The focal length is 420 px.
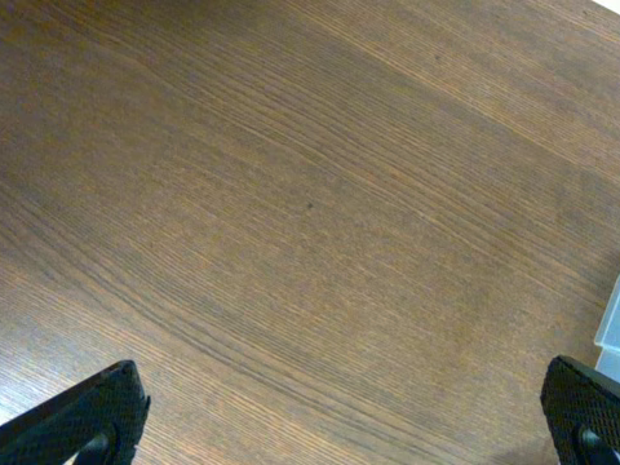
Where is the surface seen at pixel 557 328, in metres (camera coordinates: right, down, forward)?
(0.191, 0.075, 0.306)

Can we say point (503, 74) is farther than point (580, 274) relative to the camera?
Yes

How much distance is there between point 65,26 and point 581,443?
0.432 meters

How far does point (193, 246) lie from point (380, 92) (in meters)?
0.193

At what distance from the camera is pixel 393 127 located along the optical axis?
336mm

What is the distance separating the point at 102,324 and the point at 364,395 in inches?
7.81

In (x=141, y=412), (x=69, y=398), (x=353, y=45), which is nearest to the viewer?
(x=69, y=398)

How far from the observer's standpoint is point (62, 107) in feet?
1.140

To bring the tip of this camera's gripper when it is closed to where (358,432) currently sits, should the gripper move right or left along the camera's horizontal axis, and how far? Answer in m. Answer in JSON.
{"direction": "right", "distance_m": 0.027}

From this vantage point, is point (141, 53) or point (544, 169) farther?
point (141, 53)

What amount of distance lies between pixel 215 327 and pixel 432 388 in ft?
0.546

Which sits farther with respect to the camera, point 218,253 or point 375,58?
point 375,58

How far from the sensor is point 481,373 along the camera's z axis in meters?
0.303

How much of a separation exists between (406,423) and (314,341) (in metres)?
0.089

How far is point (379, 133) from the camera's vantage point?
0.336 m

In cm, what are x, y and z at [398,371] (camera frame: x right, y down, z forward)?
(6.6, 10.3, 30.6)

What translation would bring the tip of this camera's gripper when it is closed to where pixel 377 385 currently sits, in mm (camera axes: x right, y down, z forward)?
(42, 79, 210)

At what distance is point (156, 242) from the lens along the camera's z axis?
0.328 meters

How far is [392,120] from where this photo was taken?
0.337m

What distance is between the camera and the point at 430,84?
34.1cm

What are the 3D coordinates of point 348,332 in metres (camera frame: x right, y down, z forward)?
(0.029, 0.075, 0.312)

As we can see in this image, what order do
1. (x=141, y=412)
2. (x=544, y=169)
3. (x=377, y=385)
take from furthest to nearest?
(x=544, y=169) > (x=377, y=385) > (x=141, y=412)

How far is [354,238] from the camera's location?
32.3cm

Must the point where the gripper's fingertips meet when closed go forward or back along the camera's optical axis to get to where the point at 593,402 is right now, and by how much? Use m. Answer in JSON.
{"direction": "back", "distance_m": 0.022}

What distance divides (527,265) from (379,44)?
218 millimetres

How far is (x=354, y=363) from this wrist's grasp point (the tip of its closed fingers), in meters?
0.224

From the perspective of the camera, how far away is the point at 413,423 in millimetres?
300
